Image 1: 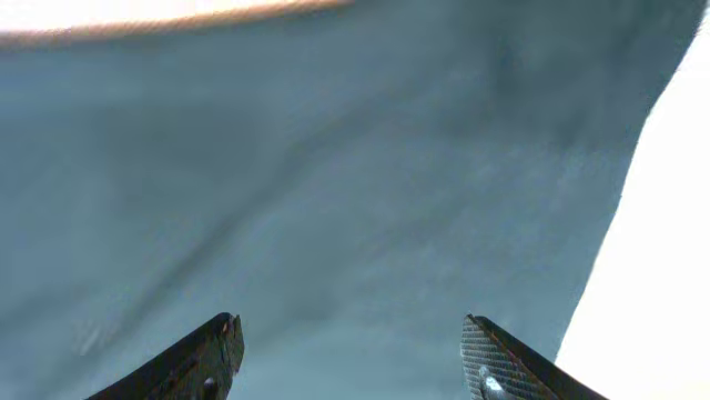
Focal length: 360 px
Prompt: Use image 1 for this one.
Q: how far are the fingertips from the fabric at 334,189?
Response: about 8.3 cm

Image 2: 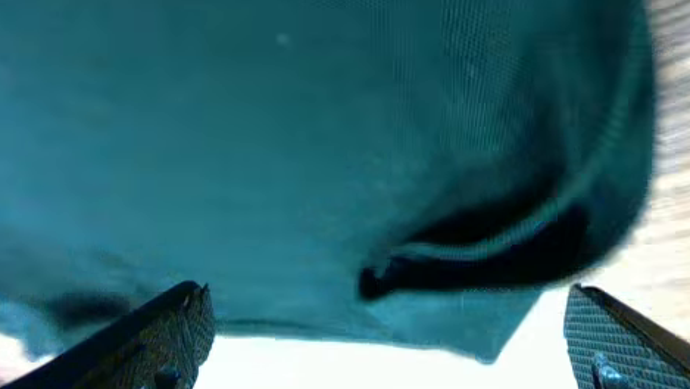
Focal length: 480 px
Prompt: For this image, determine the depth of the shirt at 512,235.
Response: about 14.7 cm

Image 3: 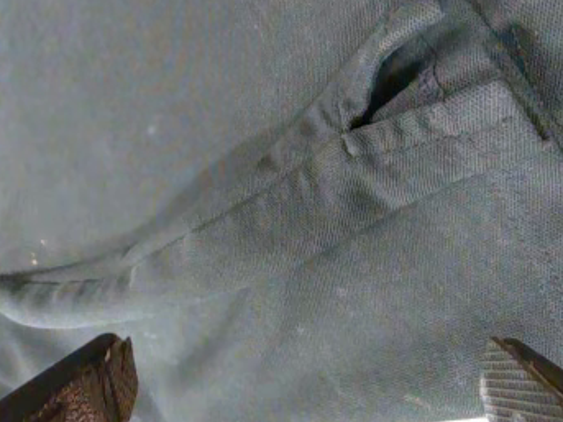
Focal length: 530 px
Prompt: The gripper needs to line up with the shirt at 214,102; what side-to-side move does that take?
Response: left by 3.6 cm

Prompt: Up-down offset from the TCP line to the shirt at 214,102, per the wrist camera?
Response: up by 0.9 cm

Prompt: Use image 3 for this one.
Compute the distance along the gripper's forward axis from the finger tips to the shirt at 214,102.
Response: about 12.0 cm

